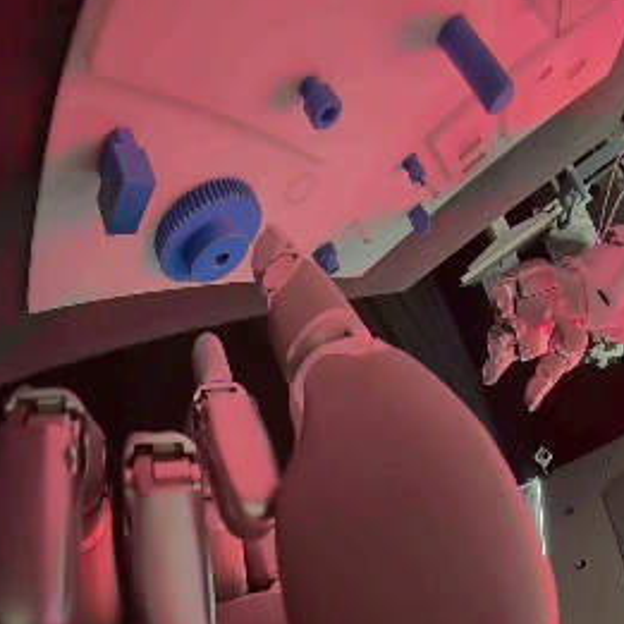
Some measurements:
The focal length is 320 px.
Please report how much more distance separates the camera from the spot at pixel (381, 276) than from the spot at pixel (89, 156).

~0.437m.

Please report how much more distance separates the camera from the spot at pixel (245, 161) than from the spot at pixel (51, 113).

~0.072m.

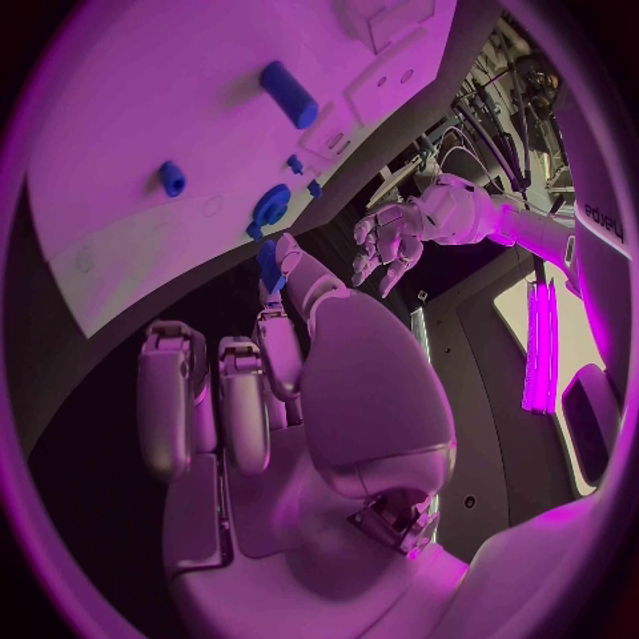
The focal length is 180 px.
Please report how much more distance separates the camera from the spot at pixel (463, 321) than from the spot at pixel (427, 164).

~0.728m.

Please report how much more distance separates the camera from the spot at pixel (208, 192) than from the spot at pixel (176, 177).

~0.046m.

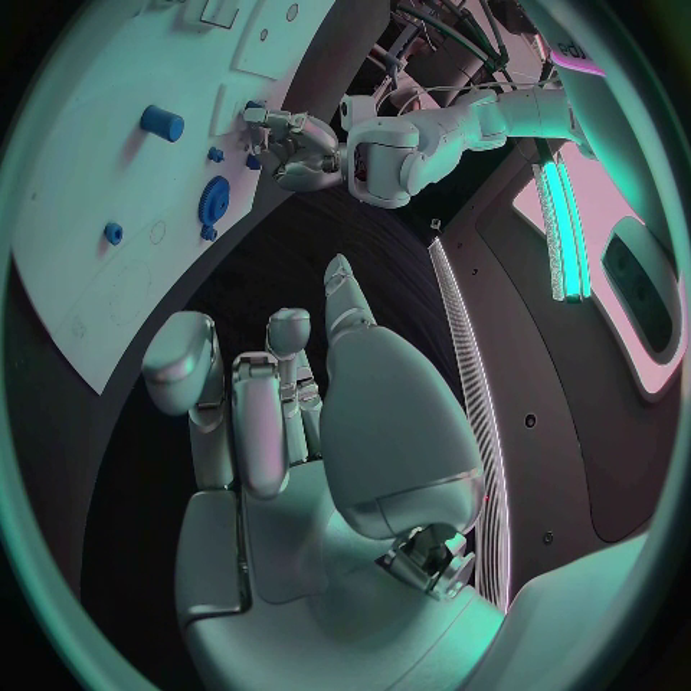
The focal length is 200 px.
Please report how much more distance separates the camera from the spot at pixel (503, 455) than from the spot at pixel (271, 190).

~0.532m.

